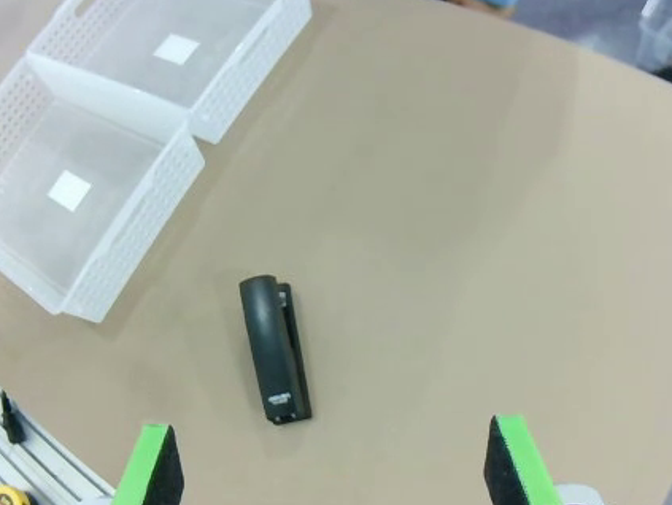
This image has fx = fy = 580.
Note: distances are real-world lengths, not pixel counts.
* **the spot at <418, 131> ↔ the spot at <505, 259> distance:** 15.1 cm
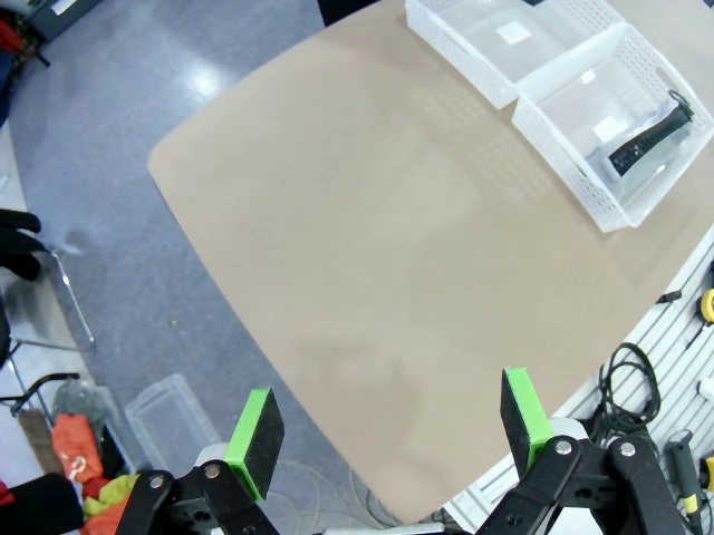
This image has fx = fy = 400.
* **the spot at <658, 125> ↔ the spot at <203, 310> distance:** 143.4 cm
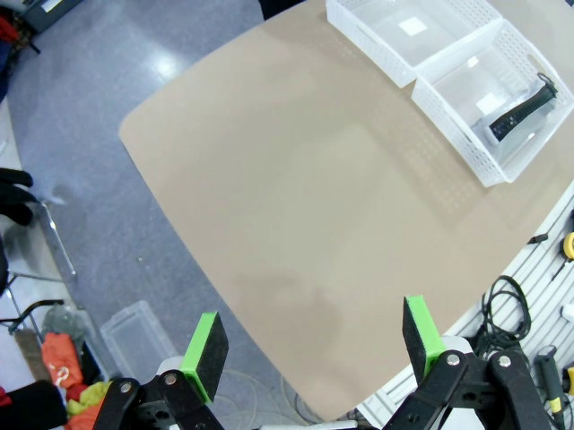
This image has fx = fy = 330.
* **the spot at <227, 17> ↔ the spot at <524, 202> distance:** 179.2 cm
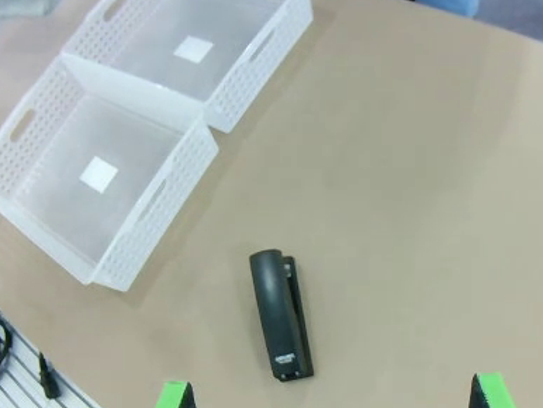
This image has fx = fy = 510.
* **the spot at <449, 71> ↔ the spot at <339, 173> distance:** 17.6 cm
